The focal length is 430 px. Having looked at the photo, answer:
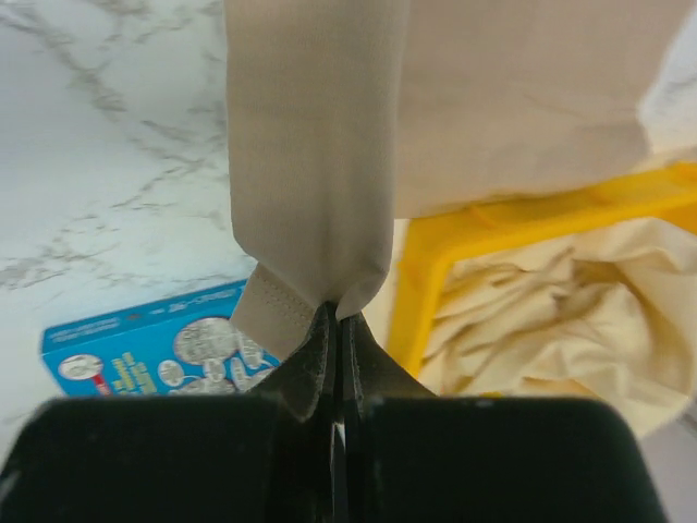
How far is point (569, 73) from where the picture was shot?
0.999 feet

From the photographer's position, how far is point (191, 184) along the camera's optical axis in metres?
0.248

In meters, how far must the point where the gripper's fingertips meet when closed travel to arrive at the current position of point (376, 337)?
0.270

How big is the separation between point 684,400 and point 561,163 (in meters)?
0.189

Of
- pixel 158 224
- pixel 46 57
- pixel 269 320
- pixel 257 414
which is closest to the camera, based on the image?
pixel 257 414

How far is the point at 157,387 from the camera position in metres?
0.305

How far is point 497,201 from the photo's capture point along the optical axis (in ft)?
1.127

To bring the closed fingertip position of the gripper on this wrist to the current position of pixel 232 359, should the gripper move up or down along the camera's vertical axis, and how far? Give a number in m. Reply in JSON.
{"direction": "down", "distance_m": 0.051}

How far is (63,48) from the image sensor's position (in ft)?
0.612

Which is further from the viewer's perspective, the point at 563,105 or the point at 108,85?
the point at 563,105

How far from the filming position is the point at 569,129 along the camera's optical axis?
34.0cm

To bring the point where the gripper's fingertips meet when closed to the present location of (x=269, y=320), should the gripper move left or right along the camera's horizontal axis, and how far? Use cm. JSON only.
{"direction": "left", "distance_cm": 2.7}

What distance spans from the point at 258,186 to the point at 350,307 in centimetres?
5.2

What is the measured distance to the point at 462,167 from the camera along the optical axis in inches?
12.05

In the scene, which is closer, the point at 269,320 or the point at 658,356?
the point at 269,320

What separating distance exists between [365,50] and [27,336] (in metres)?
0.272

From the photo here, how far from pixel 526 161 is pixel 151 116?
0.263 m

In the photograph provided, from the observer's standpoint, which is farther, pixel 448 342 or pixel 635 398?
pixel 448 342

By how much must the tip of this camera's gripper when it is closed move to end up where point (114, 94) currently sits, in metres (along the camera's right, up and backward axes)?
(-0.111, 0.102, -0.056)

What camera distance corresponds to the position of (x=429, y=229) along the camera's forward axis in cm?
32.1

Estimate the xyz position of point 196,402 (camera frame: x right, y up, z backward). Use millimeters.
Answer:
(-12, -11, -34)

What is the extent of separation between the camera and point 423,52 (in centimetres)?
25.0

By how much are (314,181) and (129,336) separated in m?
0.197

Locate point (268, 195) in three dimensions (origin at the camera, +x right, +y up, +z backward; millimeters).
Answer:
(-27, 23, -144)

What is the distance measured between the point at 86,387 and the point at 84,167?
0.150 m

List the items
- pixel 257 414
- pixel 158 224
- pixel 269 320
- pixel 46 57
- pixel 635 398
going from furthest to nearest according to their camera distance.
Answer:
1. pixel 635 398
2. pixel 158 224
3. pixel 46 57
4. pixel 269 320
5. pixel 257 414

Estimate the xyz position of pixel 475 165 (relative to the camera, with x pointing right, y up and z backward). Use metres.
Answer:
(0.094, 0.071, -0.311)
